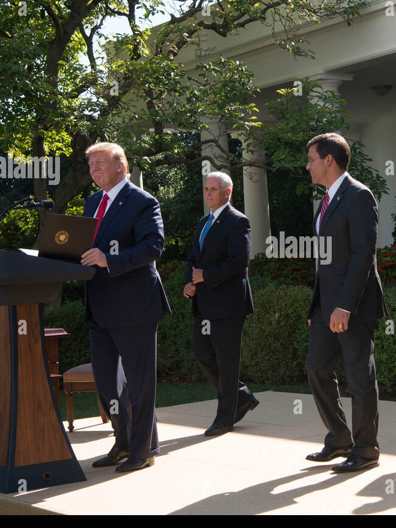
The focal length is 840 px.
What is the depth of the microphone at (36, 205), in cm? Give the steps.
Edges: (23, 204), (54, 204)
Real span across the line of sight ≈ 17.4 cm
Span in pixels = 54 - 23 = 31 px
Distance = focal length * real span / span in pixels = 840 * 17.4 / 31 = 471.5 cm
